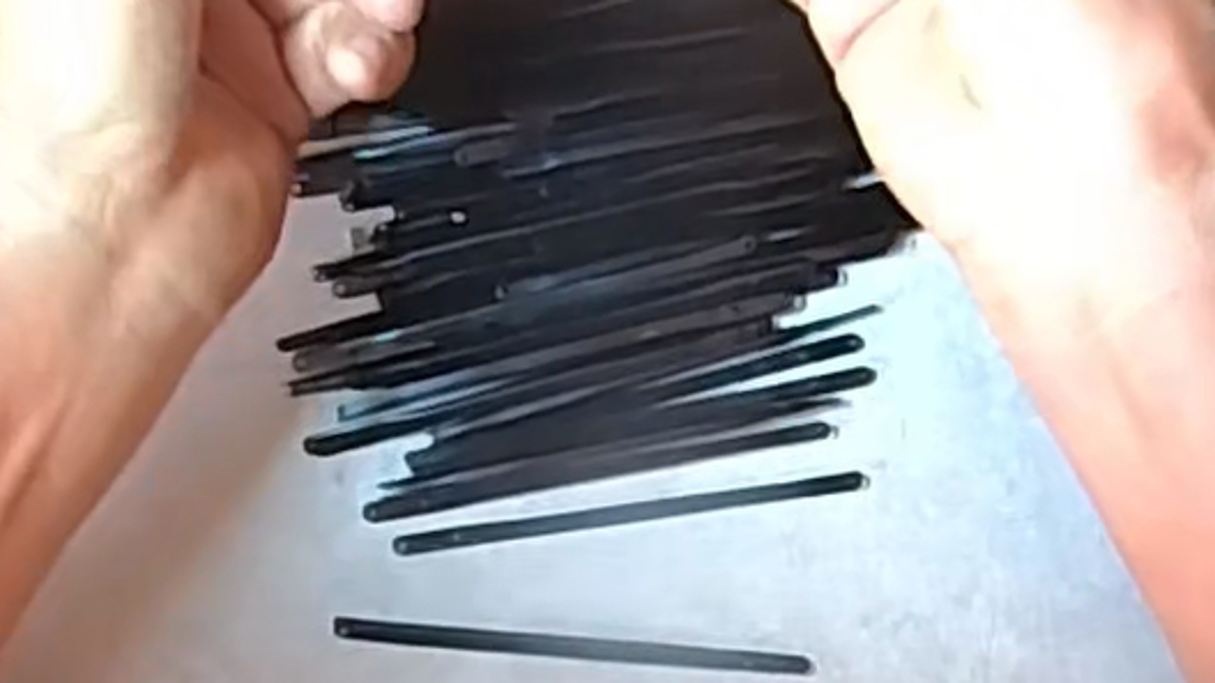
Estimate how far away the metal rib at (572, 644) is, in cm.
31.4
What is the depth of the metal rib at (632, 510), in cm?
31.8
